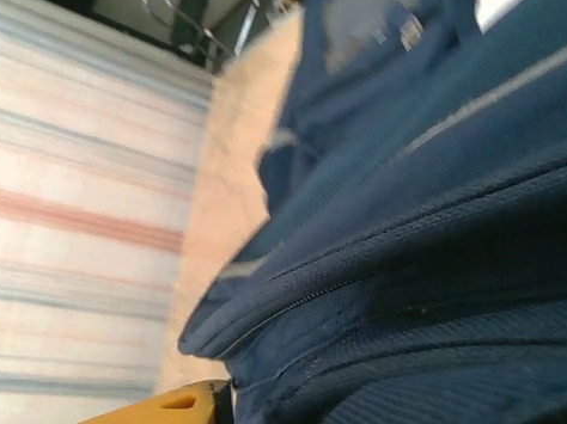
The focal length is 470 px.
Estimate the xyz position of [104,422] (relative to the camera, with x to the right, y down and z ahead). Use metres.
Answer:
(-0.028, 0.033, 0.071)

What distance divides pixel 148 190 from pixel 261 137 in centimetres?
23.6

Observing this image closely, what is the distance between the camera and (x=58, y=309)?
62.0cm

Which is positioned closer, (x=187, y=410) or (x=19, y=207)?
(x=187, y=410)

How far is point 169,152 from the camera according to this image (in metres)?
0.70

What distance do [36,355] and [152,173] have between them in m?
0.29

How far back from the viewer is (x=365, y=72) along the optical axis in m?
0.34

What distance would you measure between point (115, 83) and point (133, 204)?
17.7 cm

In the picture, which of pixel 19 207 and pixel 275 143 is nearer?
pixel 275 143

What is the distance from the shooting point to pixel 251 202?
1.693 ft

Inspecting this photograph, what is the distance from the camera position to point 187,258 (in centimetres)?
65.7

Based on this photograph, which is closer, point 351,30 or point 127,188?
point 351,30

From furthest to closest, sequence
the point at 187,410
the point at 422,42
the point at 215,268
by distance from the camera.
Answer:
the point at 215,268, the point at 422,42, the point at 187,410

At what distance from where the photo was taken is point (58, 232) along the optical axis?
0.63 m

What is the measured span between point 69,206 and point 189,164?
179mm

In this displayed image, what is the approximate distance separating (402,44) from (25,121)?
20.51 inches

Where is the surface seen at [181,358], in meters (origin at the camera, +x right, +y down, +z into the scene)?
(-0.133, 0.191, 0.599)

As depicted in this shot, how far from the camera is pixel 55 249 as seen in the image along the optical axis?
0.63m

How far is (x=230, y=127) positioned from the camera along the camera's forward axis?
0.63 m

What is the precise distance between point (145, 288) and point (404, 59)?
0.51m

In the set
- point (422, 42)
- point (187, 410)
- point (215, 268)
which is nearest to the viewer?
point (187, 410)

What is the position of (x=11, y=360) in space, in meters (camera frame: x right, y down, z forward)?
(-0.348, 0.190, 0.589)

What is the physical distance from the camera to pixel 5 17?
616 millimetres
